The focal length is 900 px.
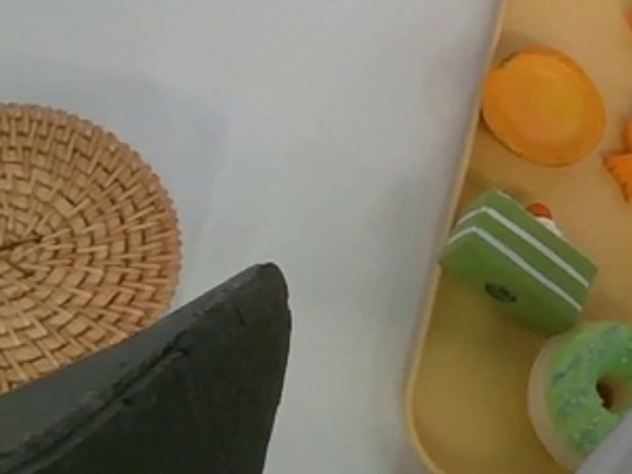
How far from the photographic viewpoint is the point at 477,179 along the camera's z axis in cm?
43.0

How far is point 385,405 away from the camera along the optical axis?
39.1 centimetres

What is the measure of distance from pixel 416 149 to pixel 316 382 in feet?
0.394

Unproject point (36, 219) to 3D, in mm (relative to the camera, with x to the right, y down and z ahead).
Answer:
(-80, -6, 297)

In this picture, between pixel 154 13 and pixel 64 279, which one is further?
pixel 154 13

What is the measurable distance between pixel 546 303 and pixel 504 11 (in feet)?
0.542

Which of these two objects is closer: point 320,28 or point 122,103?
point 122,103

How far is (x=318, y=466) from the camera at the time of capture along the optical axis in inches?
14.90

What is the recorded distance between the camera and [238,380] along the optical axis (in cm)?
13.2

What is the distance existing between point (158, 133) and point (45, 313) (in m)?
0.142

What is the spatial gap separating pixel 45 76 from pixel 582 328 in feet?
0.829

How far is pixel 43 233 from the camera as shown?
0.296m

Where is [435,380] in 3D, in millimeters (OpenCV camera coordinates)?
(53, 62, 396)

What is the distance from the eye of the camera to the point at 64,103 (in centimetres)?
40.9

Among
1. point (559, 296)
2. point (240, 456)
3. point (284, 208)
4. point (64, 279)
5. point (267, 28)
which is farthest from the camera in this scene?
point (267, 28)

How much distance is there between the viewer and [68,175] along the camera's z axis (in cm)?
30.3

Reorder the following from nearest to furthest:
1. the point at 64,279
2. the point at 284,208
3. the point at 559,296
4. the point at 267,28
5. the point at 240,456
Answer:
the point at 240,456 → the point at 64,279 → the point at 559,296 → the point at 284,208 → the point at 267,28

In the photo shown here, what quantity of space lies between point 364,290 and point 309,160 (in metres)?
0.065

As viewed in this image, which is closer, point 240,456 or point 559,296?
point 240,456

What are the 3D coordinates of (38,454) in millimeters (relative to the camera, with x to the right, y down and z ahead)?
(-23, 18, 86)

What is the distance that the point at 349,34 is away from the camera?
0.447m

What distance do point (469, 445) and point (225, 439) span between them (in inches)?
10.99

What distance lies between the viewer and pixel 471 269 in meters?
0.391
